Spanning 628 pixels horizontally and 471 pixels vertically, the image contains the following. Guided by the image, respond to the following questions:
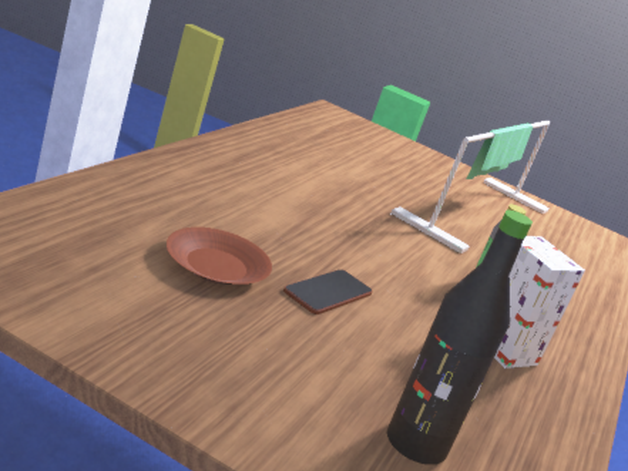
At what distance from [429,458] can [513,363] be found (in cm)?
30.6

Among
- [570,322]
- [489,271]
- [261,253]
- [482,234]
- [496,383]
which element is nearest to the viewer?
[489,271]

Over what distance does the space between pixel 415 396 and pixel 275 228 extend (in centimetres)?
51.4

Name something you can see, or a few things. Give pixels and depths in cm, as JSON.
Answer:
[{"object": "bottle", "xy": [457, 352], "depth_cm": 86.9}, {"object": "phone", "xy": [328, 290], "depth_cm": 120.4}, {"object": "plate", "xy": [218, 255], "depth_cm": 120.7}, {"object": "box", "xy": [536, 300], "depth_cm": 113.2}]

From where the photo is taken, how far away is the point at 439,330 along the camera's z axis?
2.895ft

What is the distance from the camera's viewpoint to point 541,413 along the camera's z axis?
3.615 ft

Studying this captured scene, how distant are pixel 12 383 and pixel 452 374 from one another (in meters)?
1.675

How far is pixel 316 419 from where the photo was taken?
94.4 cm

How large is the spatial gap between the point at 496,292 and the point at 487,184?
1.103m

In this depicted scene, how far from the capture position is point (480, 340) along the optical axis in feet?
2.823

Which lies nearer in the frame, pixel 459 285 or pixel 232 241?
pixel 459 285

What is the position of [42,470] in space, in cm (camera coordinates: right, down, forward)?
(-64.6, 55.8, 200.7)

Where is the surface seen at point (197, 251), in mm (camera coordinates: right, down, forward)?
(-169, 22, 1198)

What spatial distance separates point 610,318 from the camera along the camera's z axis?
1455 mm

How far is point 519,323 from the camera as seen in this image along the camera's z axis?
3.797 ft

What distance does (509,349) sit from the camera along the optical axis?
1172 millimetres

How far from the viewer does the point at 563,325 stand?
136.8cm

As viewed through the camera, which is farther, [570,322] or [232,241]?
[570,322]
